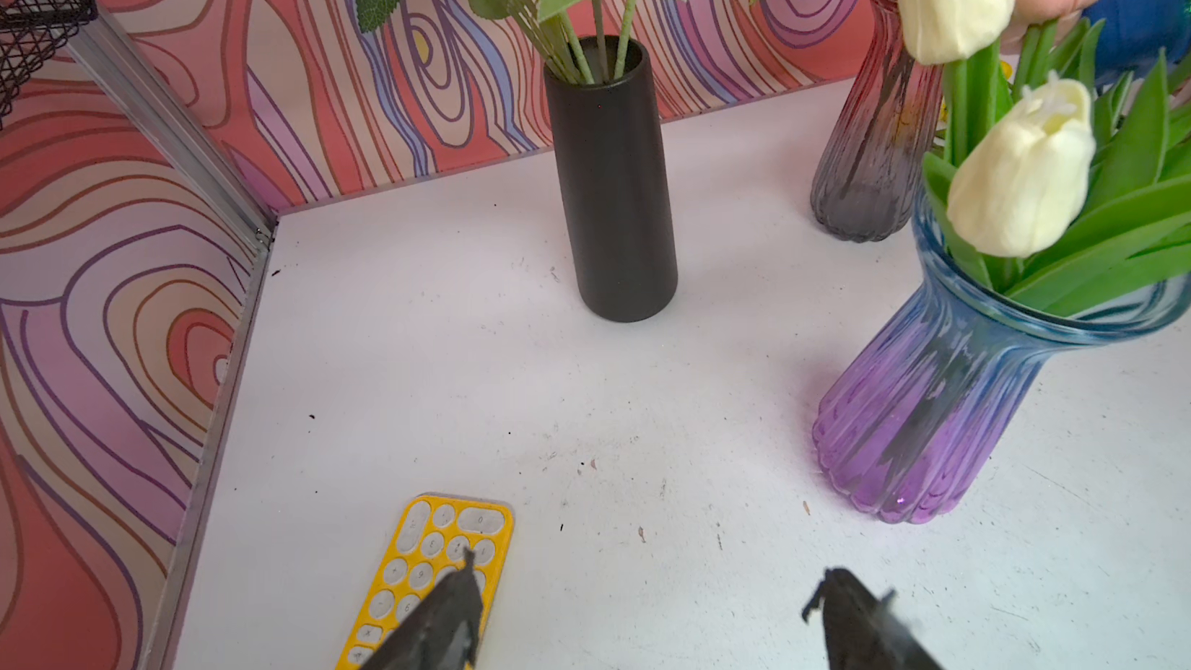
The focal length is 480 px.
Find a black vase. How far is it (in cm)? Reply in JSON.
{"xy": [605, 118], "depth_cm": 31.3}
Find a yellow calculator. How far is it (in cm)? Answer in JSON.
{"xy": [446, 524], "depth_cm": 35.9}
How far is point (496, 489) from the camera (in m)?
0.376
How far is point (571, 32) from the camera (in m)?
0.315
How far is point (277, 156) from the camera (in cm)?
57.1
